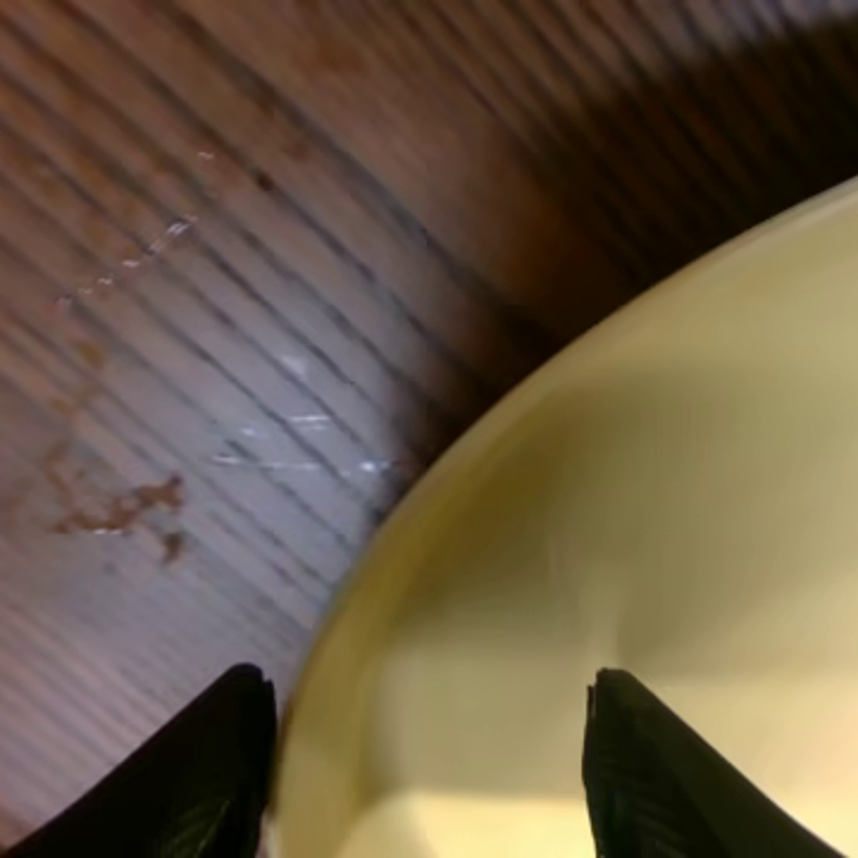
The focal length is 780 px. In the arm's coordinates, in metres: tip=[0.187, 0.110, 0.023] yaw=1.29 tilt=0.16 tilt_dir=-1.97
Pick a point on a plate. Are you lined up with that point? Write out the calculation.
Plate: pixel (816, 504)
Where the gripper would land: (440, 631)
Gap right in the image ≈ 0.048 m
Gap up in the image ≈ 0.021 m
Image right, in the arm's axes = (cos(yaw), sin(yaw)) = (cos(1.29), sin(1.29)) = (0.277, 0.961)
Image up, in the arm's axes = (-sin(yaw), cos(yaw)) = (-0.961, 0.277)
Move = gap right × image right + gap up × image up = 0.048 × (0.277, 0.961) + 0.021 × (-0.961, 0.277) = (-0.007, 0.052) m
Goal = tip + move = (0.187, 0.110) + (-0.007, 0.052) = (0.180, 0.162) m
Length of the move = √((-0.007)² + 0.052²) = 0.052 m
Lined up (within 0.02 m)? 0.052 ≥ 0.02, so no
